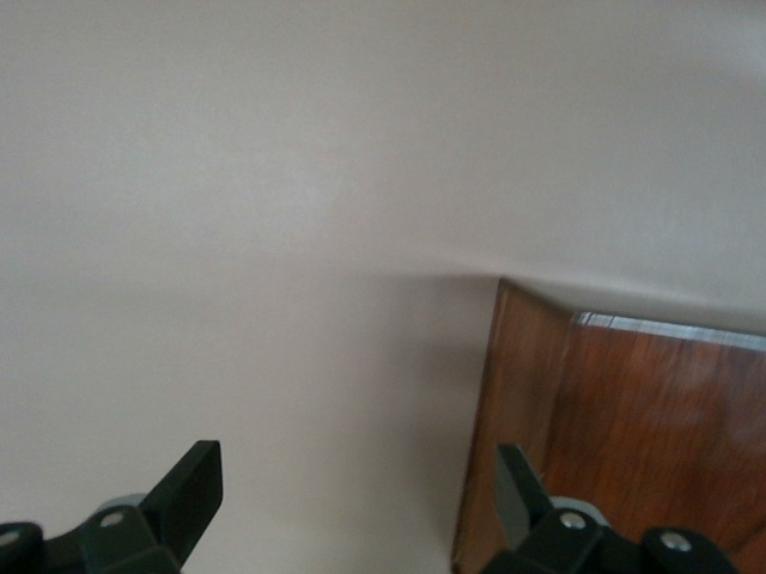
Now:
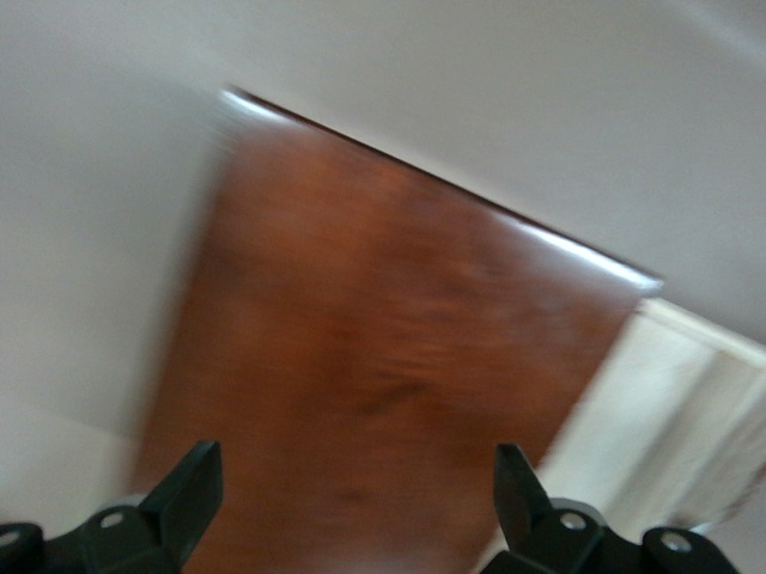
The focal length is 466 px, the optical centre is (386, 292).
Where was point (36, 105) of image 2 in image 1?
[274, 322]
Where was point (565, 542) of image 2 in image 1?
on the gripper
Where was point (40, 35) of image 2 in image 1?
[272, 266]
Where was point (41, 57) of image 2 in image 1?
[275, 283]
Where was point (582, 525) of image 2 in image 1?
on the gripper
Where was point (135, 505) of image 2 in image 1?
on the gripper
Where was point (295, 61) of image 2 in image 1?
[484, 229]
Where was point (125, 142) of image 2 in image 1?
[350, 332]
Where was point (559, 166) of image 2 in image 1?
[739, 252]
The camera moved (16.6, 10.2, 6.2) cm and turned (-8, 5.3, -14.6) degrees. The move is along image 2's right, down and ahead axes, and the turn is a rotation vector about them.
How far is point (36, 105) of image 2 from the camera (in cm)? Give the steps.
In image 1: (274, 322)
Lens distortion: small
Corrected for the turn = (274, 322) rotated by (8, -5.3, 14.6) degrees = (231, 222)
Shift in x = 231 − 36 = 195 px
Pixels from centre = 231 − 386 = -155 px
Depth = (focal length × move right − pixels from centre × move ahead) ÷ shift = (466 × 16.6 − (-155) × 6.2) ÷ 195 = (7735.6 − (-961)) ÷ 195 = 8696.6 ÷ 195 = 44.6 cm
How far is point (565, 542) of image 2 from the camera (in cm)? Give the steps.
In image 1: it moves with the camera, so can't triangulate
Depth by eye ≈ 9.8 cm
